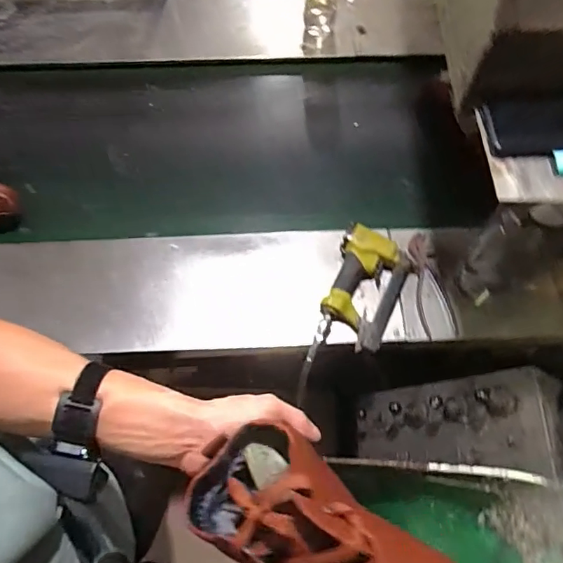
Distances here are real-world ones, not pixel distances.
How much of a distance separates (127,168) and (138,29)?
15.12 inches

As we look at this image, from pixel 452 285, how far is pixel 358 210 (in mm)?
394

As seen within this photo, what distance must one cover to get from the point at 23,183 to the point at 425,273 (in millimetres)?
893

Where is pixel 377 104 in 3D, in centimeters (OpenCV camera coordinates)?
(22.0, -40.5, 114.8)

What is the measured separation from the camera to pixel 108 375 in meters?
0.45

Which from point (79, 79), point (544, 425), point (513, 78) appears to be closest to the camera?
point (513, 78)

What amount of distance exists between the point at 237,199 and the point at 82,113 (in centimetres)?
39.4

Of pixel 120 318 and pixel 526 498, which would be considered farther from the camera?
pixel 120 318

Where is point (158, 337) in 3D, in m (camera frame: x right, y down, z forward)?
(-0.224, 0.103, 0.912)

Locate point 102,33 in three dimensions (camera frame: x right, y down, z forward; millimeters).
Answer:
(-428, -593, 1195)

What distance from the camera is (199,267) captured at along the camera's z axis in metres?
0.93

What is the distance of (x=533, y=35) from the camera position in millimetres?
502

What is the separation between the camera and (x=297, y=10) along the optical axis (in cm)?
122.4

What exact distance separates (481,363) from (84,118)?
0.98m

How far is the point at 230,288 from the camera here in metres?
0.93

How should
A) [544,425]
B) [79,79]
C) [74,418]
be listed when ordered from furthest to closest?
1. [79,79]
2. [544,425]
3. [74,418]

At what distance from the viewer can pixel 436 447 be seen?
88.2cm

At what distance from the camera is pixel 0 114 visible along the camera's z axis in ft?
3.54

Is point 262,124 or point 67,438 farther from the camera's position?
point 262,124

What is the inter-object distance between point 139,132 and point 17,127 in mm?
259

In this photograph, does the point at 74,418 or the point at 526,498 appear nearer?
the point at 74,418

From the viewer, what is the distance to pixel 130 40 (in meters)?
1.22

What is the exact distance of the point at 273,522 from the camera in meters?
0.36
